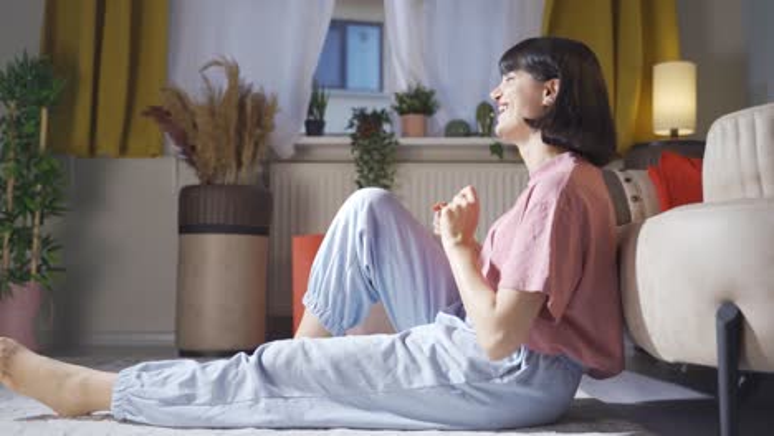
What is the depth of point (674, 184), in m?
2.52
